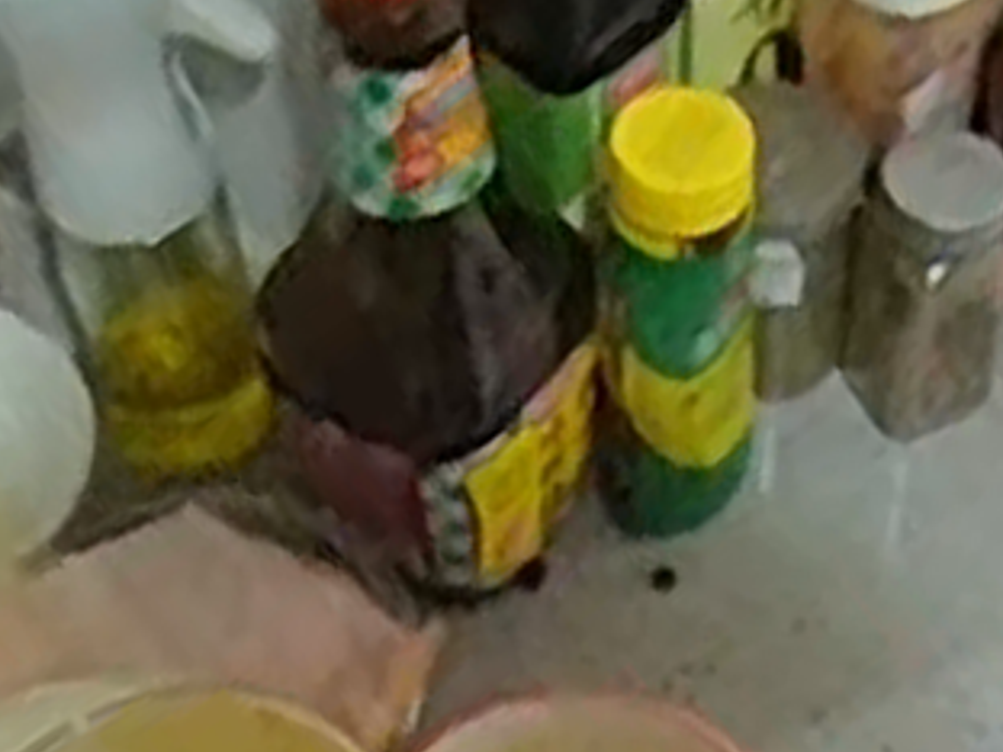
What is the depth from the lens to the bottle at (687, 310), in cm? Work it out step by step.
Edge pixels: (678, 83), (678, 535)
Real span parallel to the image plane ≈ 13.6 cm
Span in pixels = 535 - 83 = 452 px
Focal length ≈ 2410 px
Distance from the camera = focal length × real span / span in pixels = 2410 × 13.6 / 452 = 72.5 cm
